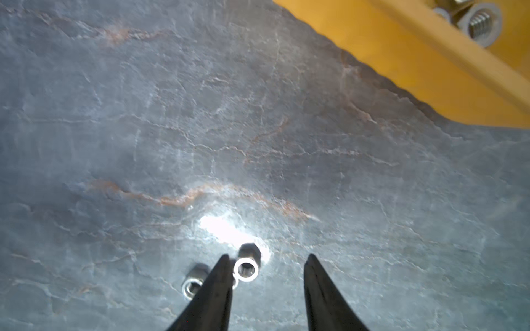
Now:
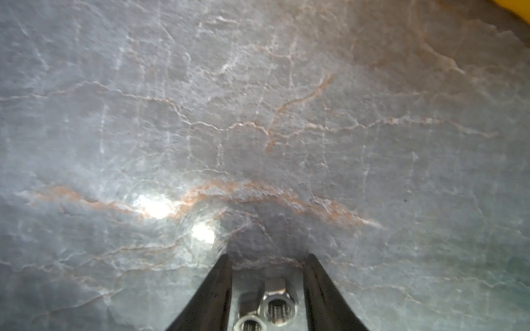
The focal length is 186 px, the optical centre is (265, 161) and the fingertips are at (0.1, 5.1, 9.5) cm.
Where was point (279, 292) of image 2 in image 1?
[248, 258]
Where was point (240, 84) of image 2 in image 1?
[227, 121]
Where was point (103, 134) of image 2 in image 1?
[136, 148]
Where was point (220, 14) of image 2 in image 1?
[216, 76]
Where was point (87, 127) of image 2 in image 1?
[125, 143]
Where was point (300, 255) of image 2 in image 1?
[264, 235]
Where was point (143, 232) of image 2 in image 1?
[160, 214]
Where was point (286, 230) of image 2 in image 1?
[255, 218]
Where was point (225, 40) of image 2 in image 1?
[219, 93]
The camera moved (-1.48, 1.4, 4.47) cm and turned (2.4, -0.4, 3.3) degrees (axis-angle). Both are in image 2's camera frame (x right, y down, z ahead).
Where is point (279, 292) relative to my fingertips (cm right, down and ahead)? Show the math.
Match in image 1: (248, 258)
Lens distortion: small
Corrected for the turn = (248, 258) rotated by (-2.4, 0.4, -3.3) degrees = (255, 269)
Disparity in x = 255 - 279 = -24 px
Pixels from centre = 255 - 265 = -10 px
Depth = (focal length · move right - pixels from centre · move ahead) / disparity = (186 · (-1.48) - (-10) · 4.47) / (-24) = (-275.28 - (-44.7)) / (-24) = -230.58 / (-24) = 9.6 cm
Right of the camera ≈ 0.7 cm
Down from the camera ≈ 6.3 cm
Offset = (right, down, depth) - fingertips = (0.7, 6.3, 9.6) - (0.1, 5.1, 9.5) = (0.6, 1.2, 0.1) cm
Would closing now pinch that exact spot? maybe
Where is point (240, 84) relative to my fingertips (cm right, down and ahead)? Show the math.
Match in image 1: (227, 121)
Lens distortion: small
Corrected for the turn = (227, 121) rotated by (-2.4, 0.4, -3.3) degrees = (227, 131)
Disparity in y = 131 - 84 = 47 px
Pixels from centre = 131 - 161 = -30 px
Depth = (focal length · move down - pixels from centre · move ahead) / disparity = (186 · 1.4 - (-30) · 4.47) / 47 = (260.4 - (-134.1)) / 47 = 394.5 / 47 = 8.4 cm
Right of the camera ≈ -1.2 cm
Down from the camera ≈ -3.3 cm
Offset = (right, down, depth) - fingertips = (-1.2, -3.3, 8.4) - (0.1, 5.1, 9.5) = (-1.3, -8.4, -1.1) cm
Would closing now pinch that exact spot? no
